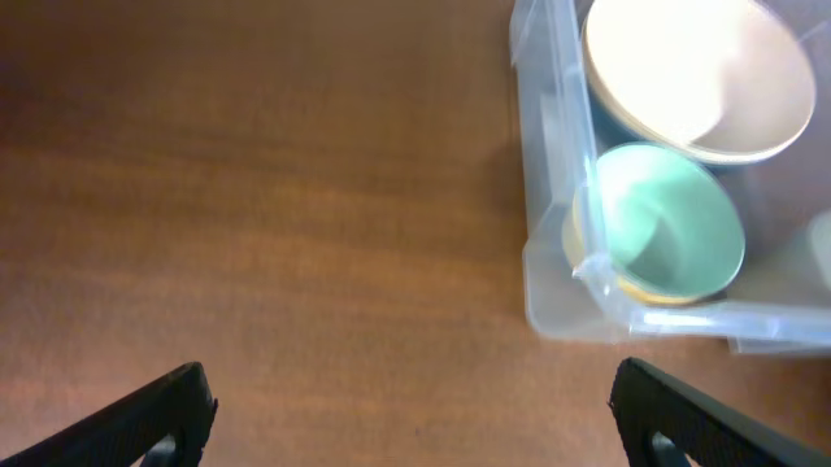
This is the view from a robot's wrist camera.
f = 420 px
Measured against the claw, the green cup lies right.
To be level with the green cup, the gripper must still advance 24.8 cm.
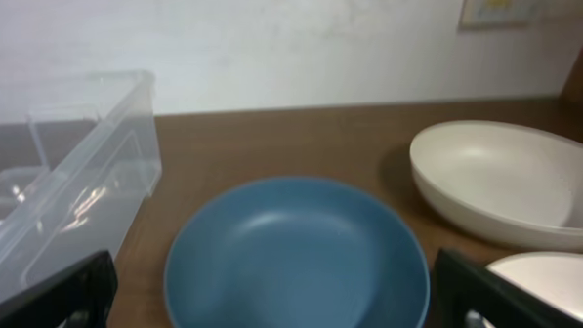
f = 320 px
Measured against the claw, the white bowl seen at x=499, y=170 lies right.
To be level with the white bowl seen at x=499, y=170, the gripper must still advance 28.6 cm.
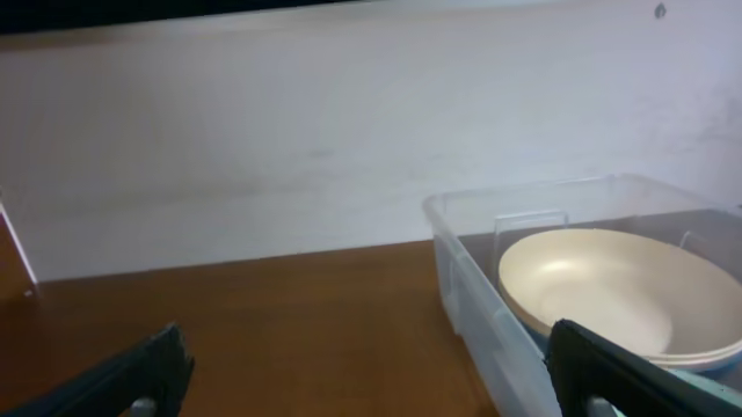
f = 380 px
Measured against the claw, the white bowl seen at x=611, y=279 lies right.
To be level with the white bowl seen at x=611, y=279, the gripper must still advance 27.6 cm.
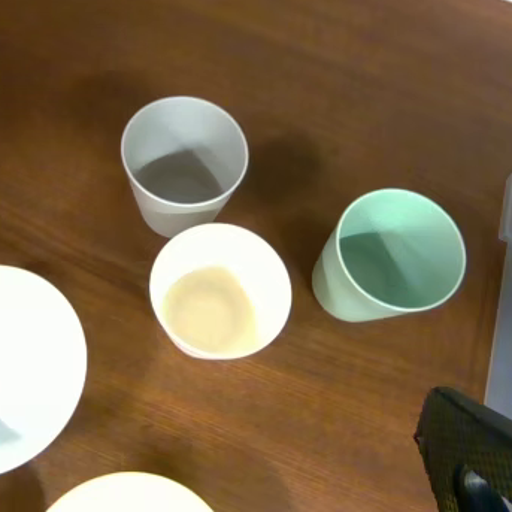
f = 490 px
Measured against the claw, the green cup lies right.
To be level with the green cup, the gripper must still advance 23.7 cm.
